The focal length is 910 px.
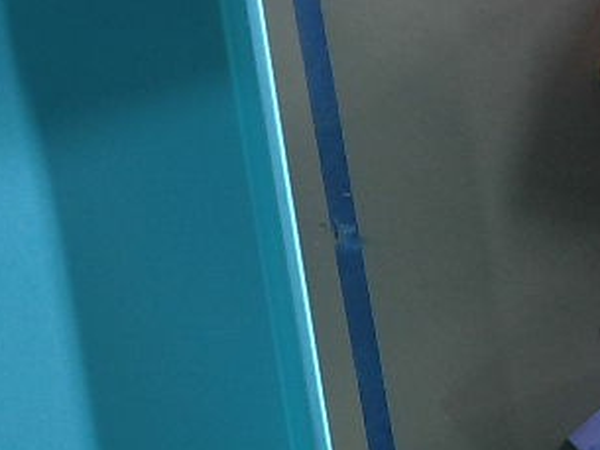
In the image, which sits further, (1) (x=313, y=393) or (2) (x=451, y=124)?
(2) (x=451, y=124)

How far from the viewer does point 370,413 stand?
34.4cm

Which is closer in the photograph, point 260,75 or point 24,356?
point 260,75

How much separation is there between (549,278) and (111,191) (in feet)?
0.548

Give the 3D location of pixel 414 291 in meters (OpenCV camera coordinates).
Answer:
(0.043, 0.025, 0.345)

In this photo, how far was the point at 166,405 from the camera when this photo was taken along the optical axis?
340mm

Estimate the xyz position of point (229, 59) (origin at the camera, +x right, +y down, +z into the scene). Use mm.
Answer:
(-26, -60, 339)

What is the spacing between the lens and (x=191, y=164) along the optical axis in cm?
34.0

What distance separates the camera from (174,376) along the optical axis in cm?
34.0

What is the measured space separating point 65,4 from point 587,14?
191 millimetres

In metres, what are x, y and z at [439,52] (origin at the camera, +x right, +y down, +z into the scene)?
(0.051, -0.064, 0.344)

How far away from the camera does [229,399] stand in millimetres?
341

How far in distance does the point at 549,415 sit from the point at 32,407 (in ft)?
0.642

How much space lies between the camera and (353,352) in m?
0.344

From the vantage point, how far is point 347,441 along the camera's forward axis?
0.344m

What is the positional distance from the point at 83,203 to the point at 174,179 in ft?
0.114

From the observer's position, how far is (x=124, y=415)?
33.9 centimetres

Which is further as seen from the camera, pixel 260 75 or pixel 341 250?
pixel 341 250

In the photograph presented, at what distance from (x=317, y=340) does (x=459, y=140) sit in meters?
0.092

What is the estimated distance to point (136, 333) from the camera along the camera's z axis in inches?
13.35

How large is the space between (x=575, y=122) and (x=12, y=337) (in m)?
0.224
